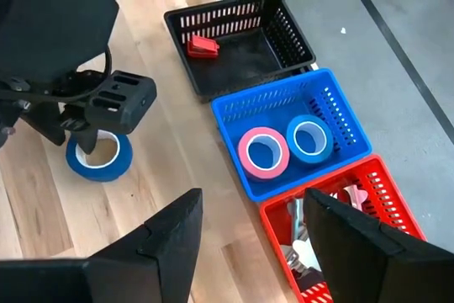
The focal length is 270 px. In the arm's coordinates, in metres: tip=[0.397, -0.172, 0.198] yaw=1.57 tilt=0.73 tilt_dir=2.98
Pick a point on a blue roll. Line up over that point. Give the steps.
Blue roll: pixel (308, 140)
Spot straight below the gripper: (214, 234)
Offset right in the picture ≈ 0.116 m
Offset up in the picture ≈ 0.116 m
Picture right, in the arm's axes = (cos(yaw), sin(yaw)) = (cos(1.57), sin(1.57)) = (0.001, 1.000)
Picture up, in the arm's axes = (-sin(yaw), cos(yaw)) = (-1.000, 0.001)
Move = offset right × picture right + offset up × picture up = 0.116 × (0.001, 1.000) + 0.116 × (-1.000, 0.001) = (-0.116, 0.116) m
Target = tip + move = (0.397, -0.172) + (-0.116, 0.116) = (0.281, -0.056) m
Length of the move = √((-0.116)² + 0.116²) = 0.164 m
Already lined up (within 0.02 m)? 0.164 ≥ 0.02, so no
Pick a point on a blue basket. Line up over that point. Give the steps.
Blue basket: pixel (234, 106)
Spot straight below the gripper: (214, 234)
Offset right in the picture ≈ 0.016 m
Offset up in the picture ≈ 0.135 m
Picture right, in the arm's axes = (cos(yaw), sin(yaw)) = (cos(1.57), sin(1.57)) = (0.001, 1.000)
Picture up, in the arm's axes = (-sin(yaw), cos(yaw)) = (-1.000, 0.001)
Move = offset right × picture right + offset up × picture up = 0.016 × (0.001, 1.000) + 0.135 × (-1.000, 0.001) = (-0.135, 0.016) m
Target = tip + move = (0.397, -0.172) + (-0.135, 0.016) = (0.262, -0.156) m
Length of the move = √((-0.135)² + 0.016²) = 0.136 m
Already lined up (within 0.02 m)? 0.136 ≥ 0.02, so no
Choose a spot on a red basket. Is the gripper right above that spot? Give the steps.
Red basket: pixel (377, 182)
Spot straight below the gripper: (214, 234)
Offset right in the picture ≈ 0.179 m
Offset up in the picture ≈ 0.056 m
Picture right, in the arm's axes = (cos(yaw), sin(yaw)) = (cos(1.57), sin(1.57)) = (0.001, 1.000)
Picture up, in the arm's axes = (-sin(yaw), cos(yaw)) = (-1.000, 0.001)
Move = offset right × picture right + offset up × picture up = 0.179 × (0.001, 1.000) + 0.056 × (-1.000, 0.001) = (-0.056, 0.179) m
Target = tip + move = (0.397, -0.172) + (-0.056, 0.179) = (0.341, 0.007) m
Length of the move = √((-0.056)² + 0.179²) = 0.188 m
Lined up (within 0.02 m)? 0.188 ≥ 0.02, so no
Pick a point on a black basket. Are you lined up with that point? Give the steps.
Black basket: pixel (294, 38)
Spot straight below the gripper: (214, 234)
Offset right in the picture ≈ 0.091 m
Offset up in the picture ≈ 0.236 m
Picture right, in the arm's axes = (cos(yaw), sin(yaw)) = (cos(1.57), sin(1.57)) = (0.001, 1.000)
Picture up, in the arm's axes = (-sin(yaw), cos(yaw)) = (-1.000, 0.001)
Move = offset right × picture right + offset up × picture up = 0.091 × (0.001, 1.000) + 0.236 × (-1.000, 0.001) = (-0.236, 0.091) m
Target = tip + move = (0.397, -0.172) + (-0.236, 0.091) = (0.161, -0.081) m
Length of the move = √((-0.236)² + 0.091²) = 0.253 m
Lined up (within 0.02 m)? 0.253 ≥ 0.02, so no
